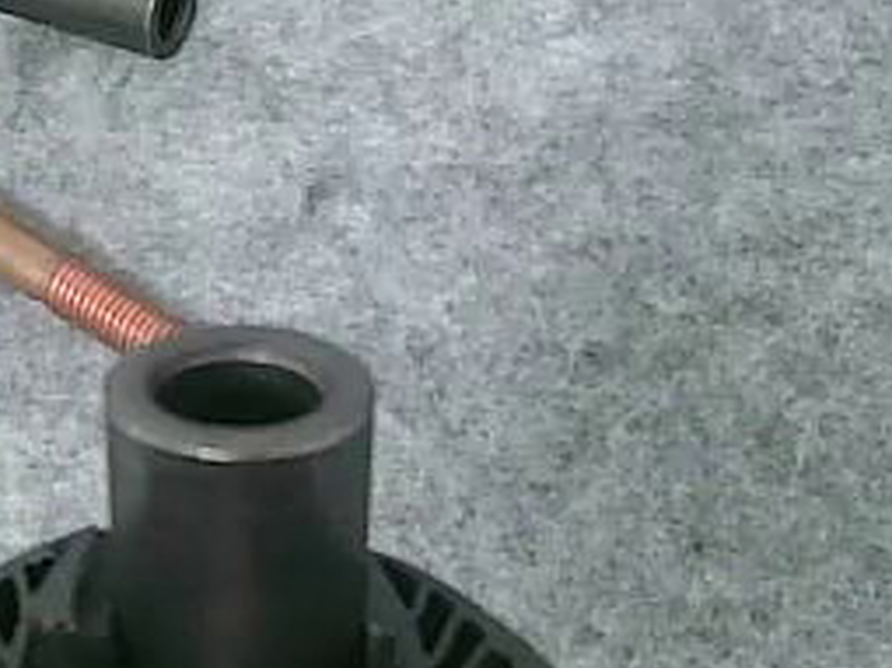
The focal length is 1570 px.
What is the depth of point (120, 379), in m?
0.12
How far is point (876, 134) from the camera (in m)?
0.25
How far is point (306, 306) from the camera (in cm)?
25.4
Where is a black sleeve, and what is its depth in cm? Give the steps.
Location: (232, 487)
Edges: (106, 588), (365, 593)
Apparent size = √((365 − 106)² + (593 − 588)²) = 259 px
Physical size ≈ 2.0 cm
Depth = focal length × physical size ÷ apparent size = 1570 × 2.0 ÷ 259 = 12.1 cm
